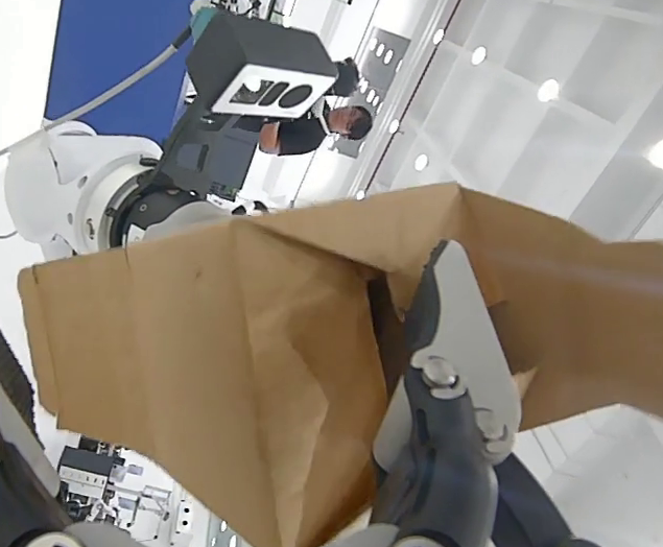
Could you check if point (x=624, y=15) is closer to the camera than 800 cm? Write 1 for yes and 0 for no.
1
Find the depth of point (x=187, y=401). Use cm. Reply in plain English.
Its depth is about 12.7 cm.
What's the depth to point (x=34, y=172)? Use cm. Reply in plain English.
I'd say 28.8 cm.
How far does the camera sit from point (x=309, y=57)? Use cm. Reply in plain English.
Around 23.0 cm.
How far would I have to move to get from point (x=34, y=172) to point (x=102, y=45) in a straight line? Use cm. Reply in plain English.
77.1 cm or so.
Does point (x=536, y=19) appear deeper in the image than point (x=578, y=170)? Write 1 for yes and 0 for no.
1
Give the depth of point (x=102, y=45) relative to the camera. Use cm. Reply in plain English.
It's about 90.1 cm away.
